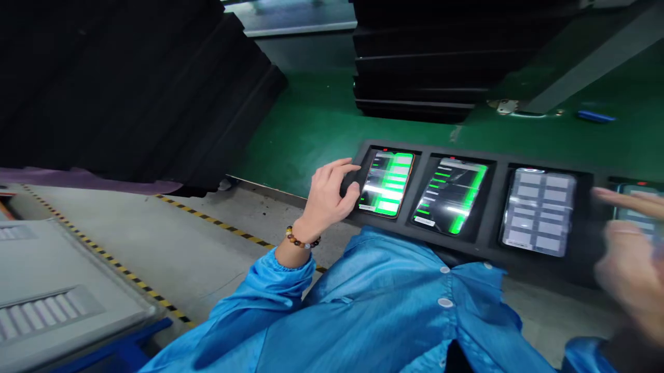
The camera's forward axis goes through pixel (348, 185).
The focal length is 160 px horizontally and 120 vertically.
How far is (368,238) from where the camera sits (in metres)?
0.47

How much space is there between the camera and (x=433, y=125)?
0.36m

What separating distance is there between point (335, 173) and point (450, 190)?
0.664ft

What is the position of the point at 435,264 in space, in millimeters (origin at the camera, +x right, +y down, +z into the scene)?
(194, 236, 362)

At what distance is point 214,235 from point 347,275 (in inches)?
62.54

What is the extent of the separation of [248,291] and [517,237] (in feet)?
1.44

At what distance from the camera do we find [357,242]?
1.562 feet

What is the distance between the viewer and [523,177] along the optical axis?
0.850 feet

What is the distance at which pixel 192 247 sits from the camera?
1.48m

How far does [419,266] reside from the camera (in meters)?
0.36

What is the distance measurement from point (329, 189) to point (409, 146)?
199 mm

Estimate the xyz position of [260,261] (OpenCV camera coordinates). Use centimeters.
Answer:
(-16.0, 18.6, 29.3)

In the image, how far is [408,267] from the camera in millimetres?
356

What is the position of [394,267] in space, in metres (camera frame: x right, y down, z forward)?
(0.102, 0.244, 0.359)

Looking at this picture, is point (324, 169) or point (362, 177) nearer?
point (324, 169)

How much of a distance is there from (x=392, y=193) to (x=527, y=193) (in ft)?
0.68

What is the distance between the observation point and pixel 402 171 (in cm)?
30.6

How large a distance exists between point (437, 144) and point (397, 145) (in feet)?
0.25

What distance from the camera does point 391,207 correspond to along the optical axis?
0.29 meters
